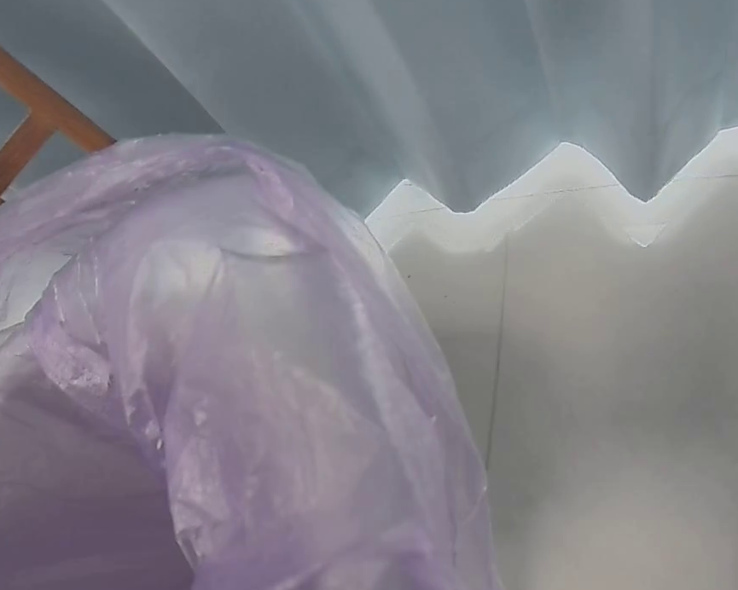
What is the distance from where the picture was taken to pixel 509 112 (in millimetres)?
452

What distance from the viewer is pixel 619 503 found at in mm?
314

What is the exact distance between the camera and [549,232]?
1.653ft

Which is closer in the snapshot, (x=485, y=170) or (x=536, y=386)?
(x=536, y=386)

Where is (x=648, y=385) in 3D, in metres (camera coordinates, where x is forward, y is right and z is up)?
(0.357, 0.258, -0.077)

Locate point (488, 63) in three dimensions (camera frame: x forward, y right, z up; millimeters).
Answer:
(405, 114, 228)

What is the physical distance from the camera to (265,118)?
483 millimetres

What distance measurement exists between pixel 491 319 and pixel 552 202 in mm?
178

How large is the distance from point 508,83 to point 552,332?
0.852 feet

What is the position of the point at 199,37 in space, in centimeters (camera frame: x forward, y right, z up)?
(39.8, -16.6, 25.7)

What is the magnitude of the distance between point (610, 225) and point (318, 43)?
38.0 cm

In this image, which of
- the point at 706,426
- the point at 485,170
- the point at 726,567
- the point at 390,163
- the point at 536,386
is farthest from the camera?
the point at 390,163

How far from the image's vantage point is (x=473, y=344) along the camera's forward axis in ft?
1.536

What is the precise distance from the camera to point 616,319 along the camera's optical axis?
407 millimetres

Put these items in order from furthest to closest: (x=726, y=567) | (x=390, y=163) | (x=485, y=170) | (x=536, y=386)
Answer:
(x=390, y=163)
(x=485, y=170)
(x=536, y=386)
(x=726, y=567)

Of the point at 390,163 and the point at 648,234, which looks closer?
the point at 648,234

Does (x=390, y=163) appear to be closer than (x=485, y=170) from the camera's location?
No

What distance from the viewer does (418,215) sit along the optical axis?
2.054ft

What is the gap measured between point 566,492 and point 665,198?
1.163 feet

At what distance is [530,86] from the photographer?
1.449 feet

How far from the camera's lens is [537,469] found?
0.364 meters

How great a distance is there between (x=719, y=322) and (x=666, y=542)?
0.214 m

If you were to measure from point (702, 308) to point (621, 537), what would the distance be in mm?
235
